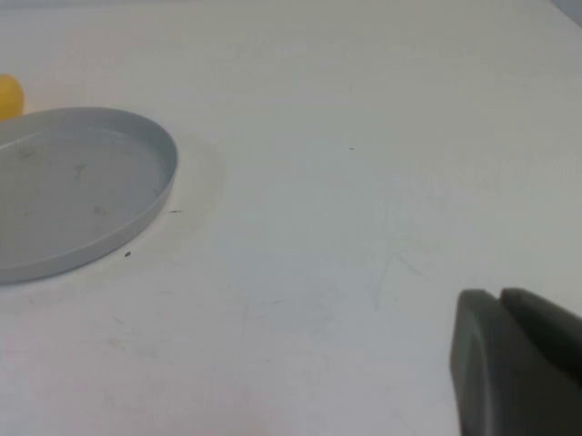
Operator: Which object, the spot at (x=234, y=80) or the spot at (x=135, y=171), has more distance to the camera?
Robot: spot at (x=234, y=80)
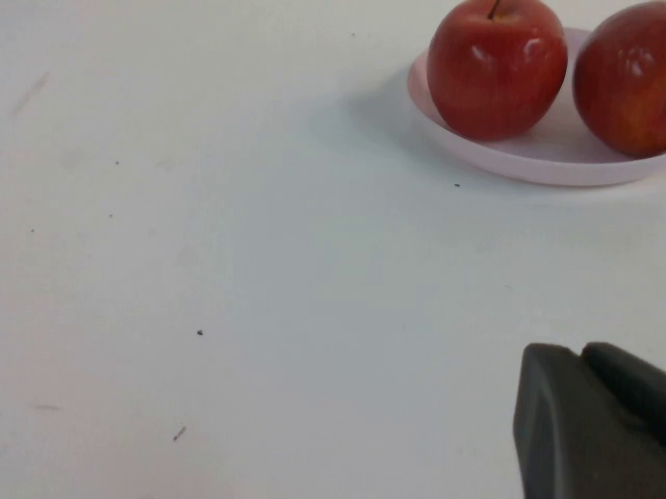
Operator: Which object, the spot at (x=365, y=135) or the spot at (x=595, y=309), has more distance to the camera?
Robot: spot at (x=365, y=135)
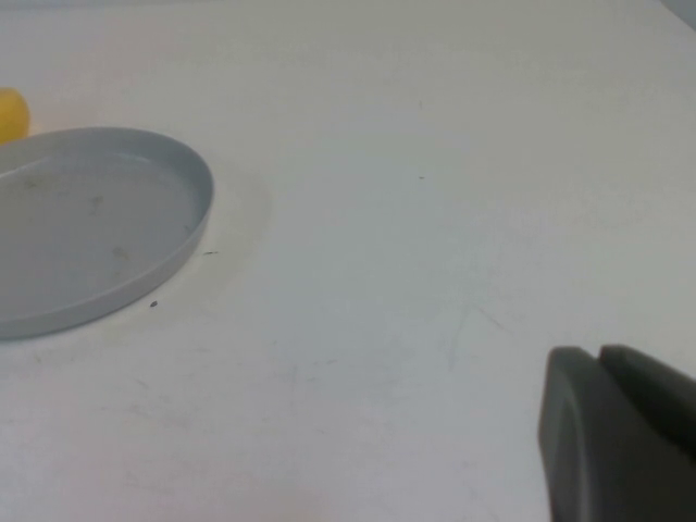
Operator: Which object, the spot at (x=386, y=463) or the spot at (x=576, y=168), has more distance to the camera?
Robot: spot at (x=576, y=168)
